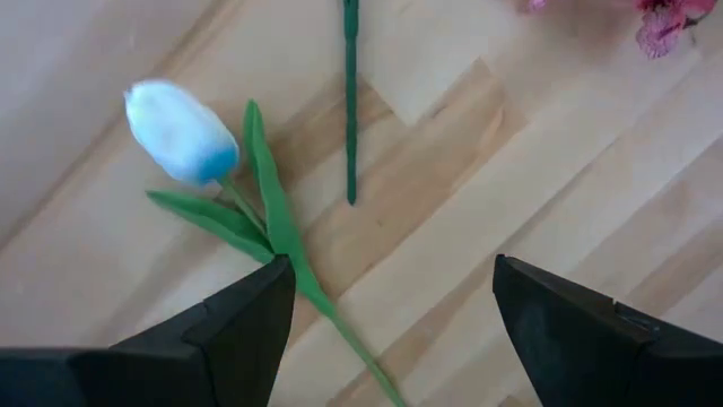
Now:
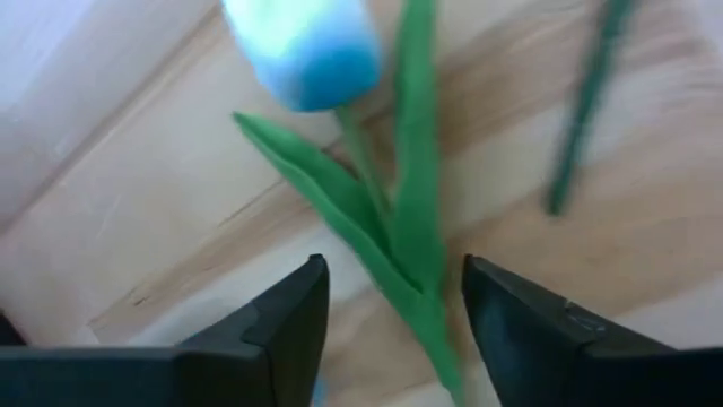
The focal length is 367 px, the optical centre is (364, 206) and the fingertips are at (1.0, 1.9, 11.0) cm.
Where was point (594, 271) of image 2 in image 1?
[380, 228]
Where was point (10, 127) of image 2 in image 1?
out of view
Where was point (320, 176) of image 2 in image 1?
[218, 218]
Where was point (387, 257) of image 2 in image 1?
[271, 252]
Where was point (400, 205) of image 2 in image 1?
[269, 221]
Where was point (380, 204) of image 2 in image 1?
[259, 224]
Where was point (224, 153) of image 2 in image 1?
[140, 219]
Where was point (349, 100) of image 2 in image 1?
[227, 173]
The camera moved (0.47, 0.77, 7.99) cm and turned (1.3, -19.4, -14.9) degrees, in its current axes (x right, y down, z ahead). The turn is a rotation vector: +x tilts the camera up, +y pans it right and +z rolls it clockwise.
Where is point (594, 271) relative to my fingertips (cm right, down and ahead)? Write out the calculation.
Same point in image 1: (380, 228)
Lens distortion: small
With the camera's turn undone = (380, 228) rotated by (-1.3, 19.4, 14.9) degrees = (502, 259)
Shift in x = 502 - 594 = -92 px
Pixels from centre = 502 - 364 = 138 px
Depth = (focal length * move right - pixels from centre * move ahead) / shift = (367 * 0.47 - 138 * 7.99) / (-92) = (172.49 - 1102.62) / (-92) = -930.13 / (-92) = 10.1 cm
Right of the camera = (x - centre x) * depth / focal length = (594 - 364) * 10.1 / 367 = 6.3 cm
Down from the camera = (y - centre y) * depth / focal length = (271 - 206) * 10.1 / 367 = 1.8 cm
Offset = (right, down, depth) - fingertips = (6.3, 1.8, 10.1) - (1.0, 1.9, 11.0) = (5.3, -0.1, -0.9) cm
Between the fingers? no
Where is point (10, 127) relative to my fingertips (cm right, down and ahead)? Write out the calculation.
Same point in image 1: out of view, so can't triangulate
Depth by eye ≈ 14.7 cm
Right of the camera ≈ -14.4 cm
Down from the camera ≈ -3.2 cm
Offset = (right, down, depth) - fingertips = (-14.4, -3.2, 14.7) - (1.0, 1.9, 11.0) = (-15.4, -5.1, 3.7) cm
Between the fingers? no
